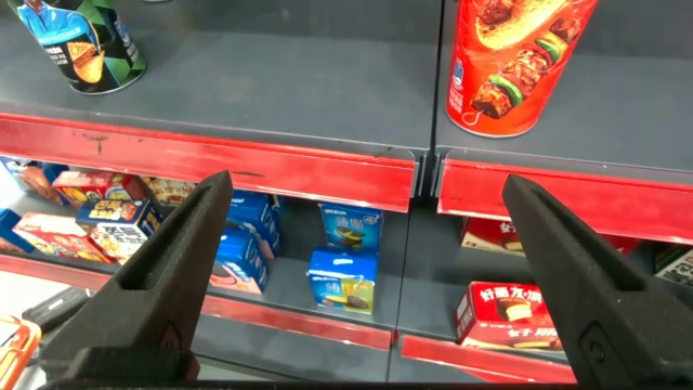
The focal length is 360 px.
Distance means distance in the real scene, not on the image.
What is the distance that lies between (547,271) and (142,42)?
0.413 metres

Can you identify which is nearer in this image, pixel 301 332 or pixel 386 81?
pixel 386 81

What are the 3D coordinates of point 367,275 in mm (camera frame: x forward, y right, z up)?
(478, 30, -110)

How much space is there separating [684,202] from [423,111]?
17.6 centimetres

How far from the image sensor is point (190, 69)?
324 millimetres

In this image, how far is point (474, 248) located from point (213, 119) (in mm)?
484

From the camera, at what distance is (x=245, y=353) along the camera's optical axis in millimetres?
792

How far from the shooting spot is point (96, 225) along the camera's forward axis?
52.4cm

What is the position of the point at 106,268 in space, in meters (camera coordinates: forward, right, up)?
(0.602, -0.409, -0.127)

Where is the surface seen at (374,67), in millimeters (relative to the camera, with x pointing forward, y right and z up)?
(306, 25, 109)

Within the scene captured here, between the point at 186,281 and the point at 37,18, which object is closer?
the point at 186,281

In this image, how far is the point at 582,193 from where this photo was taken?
0.235 m

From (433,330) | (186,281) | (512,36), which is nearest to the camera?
(186,281)

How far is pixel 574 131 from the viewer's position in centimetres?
24.7

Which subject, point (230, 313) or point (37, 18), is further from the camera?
point (230, 313)

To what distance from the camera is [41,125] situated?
29.4cm

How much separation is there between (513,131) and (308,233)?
0.452 metres

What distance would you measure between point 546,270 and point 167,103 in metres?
0.301

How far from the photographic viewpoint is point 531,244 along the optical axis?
0.106 m

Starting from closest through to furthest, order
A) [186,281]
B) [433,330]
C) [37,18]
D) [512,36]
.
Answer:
[186,281] < [512,36] < [37,18] < [433,330]

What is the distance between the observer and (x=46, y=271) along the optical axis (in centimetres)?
63.3

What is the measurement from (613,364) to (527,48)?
17.6 centimetres

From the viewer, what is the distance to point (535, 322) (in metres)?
0.437
